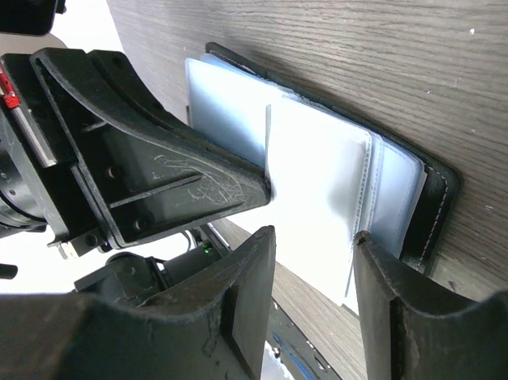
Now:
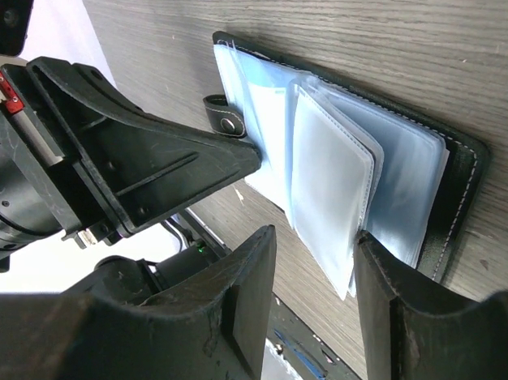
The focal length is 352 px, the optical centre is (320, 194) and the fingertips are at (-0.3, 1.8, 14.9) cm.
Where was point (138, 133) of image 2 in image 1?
[140, 142]
